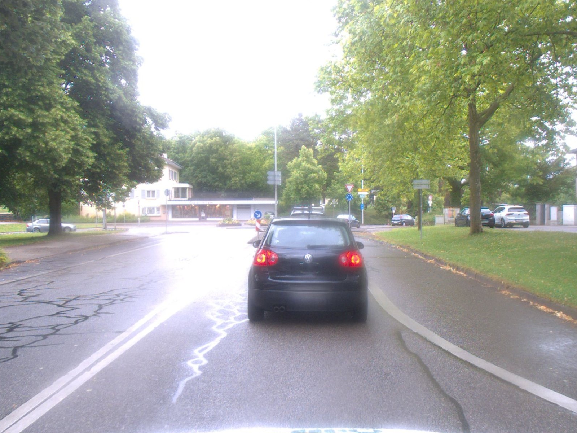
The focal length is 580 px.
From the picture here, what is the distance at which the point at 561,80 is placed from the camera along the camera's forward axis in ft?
74.4

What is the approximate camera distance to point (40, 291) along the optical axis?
41.5ft

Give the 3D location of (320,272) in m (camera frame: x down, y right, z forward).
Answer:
(0.71, 0.43, 7.71)

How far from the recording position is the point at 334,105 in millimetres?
26229

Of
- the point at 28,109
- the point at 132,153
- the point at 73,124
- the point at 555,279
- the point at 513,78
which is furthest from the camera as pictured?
the point at 132,153

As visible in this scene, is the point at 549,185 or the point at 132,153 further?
the point at 549,185

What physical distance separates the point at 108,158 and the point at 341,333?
2992cm

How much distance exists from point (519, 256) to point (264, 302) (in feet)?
39.6

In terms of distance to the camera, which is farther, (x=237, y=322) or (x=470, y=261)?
(x=470, y=261)

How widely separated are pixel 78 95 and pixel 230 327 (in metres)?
29.6

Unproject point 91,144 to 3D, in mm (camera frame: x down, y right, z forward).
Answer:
(-3571, -10322, 30820)

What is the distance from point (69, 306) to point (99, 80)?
25.9 meters

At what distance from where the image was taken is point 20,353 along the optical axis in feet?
21.7

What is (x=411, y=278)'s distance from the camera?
14.5m

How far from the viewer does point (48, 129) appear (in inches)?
1078

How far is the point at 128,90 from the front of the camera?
119 feet

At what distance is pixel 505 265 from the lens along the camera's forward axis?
15.6 m

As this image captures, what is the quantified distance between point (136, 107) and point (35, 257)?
15.6m

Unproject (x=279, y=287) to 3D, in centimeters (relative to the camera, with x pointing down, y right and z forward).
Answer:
(89, -12, 773)

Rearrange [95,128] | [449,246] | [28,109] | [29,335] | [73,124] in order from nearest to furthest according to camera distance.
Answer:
[29,335] → [449,246] → [28,109] → [73,124] → [95,128]

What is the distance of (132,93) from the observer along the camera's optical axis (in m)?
36.8

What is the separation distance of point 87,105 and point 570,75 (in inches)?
1015

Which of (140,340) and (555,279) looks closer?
(140,340)
